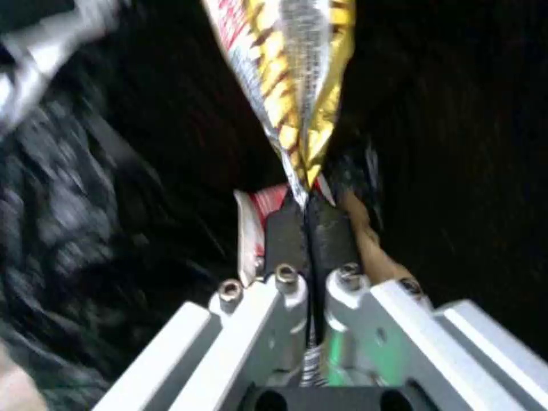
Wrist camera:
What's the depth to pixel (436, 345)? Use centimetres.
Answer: 6.2 cm.
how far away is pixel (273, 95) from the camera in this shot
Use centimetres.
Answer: 11.3 cm.
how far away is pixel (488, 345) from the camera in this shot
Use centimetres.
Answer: 6.5 cm.
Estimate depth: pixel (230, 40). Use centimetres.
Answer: 11.6 cm.
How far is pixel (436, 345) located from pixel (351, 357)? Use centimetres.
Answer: 3.2 cm.
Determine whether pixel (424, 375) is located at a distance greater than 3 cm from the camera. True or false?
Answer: True.
